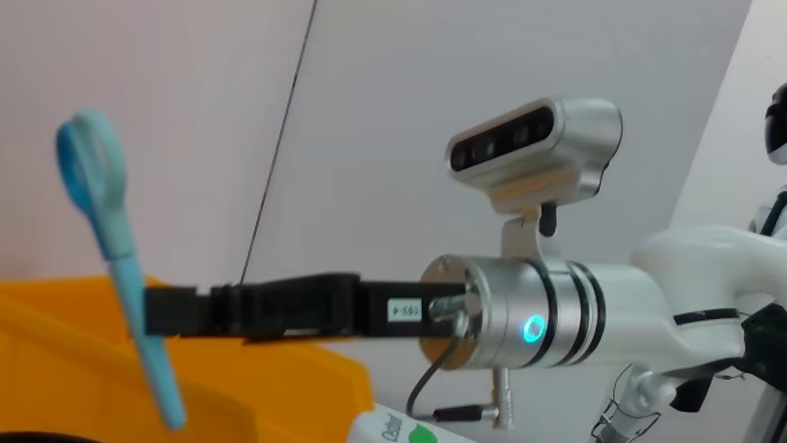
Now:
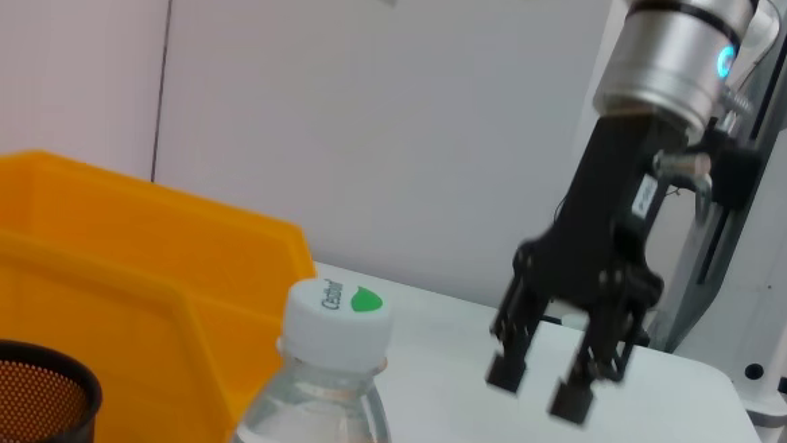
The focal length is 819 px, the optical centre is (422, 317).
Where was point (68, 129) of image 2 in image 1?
[167, 254]
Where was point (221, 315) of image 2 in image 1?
[280, 441]
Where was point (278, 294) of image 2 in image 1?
[336, 426]
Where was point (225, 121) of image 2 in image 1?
[309, 261]
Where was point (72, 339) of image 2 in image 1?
out of view
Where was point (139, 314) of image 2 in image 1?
[207, 429]
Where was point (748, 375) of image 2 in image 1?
out of view
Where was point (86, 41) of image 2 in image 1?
[198, 179]
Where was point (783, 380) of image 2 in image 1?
out of view
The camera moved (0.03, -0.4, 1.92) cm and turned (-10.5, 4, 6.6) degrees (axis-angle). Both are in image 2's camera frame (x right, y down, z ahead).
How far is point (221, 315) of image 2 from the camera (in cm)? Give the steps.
Match in image 1: (280, 441)
Lens distortion: small
Without the rotation = (280, 441) rotated by (10.5, -4, -6.6) degrees = (229, 310)
Disparity in x = 229 - 221 = 8 px, too small to triangulate
Estimated depth ≈ 52.3 cm
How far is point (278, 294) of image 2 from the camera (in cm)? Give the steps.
Match in image 1: (336, 426)
Lens distortion: small
Without the rotation = (336, 426) rotated by (10.5, -4, -6.6) degrees = (283, 288)
Disparity in y = 288 - 294 = -6 px, too small to triangulate
Estimated depth ≈ 51.3 cm
